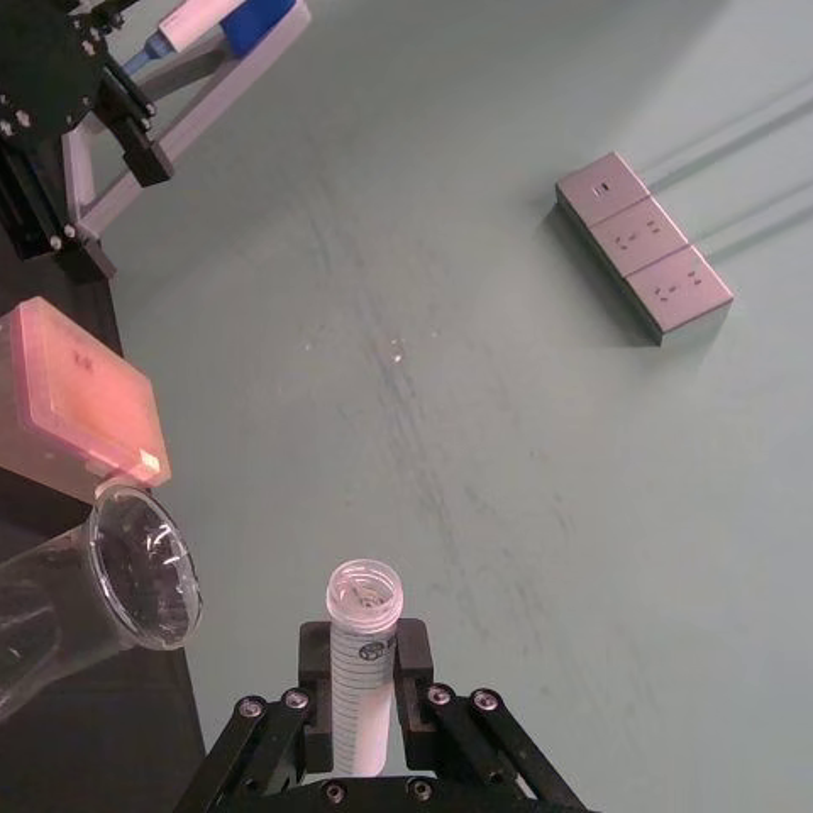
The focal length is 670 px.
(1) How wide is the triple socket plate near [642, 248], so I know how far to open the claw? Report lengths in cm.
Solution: 8.9 cm
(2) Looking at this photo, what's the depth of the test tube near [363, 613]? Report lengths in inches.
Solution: 5.8 in
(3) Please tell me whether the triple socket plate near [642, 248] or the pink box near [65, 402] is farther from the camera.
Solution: the triple socket plate
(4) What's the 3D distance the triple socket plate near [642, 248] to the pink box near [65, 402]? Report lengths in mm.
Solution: 706 mm
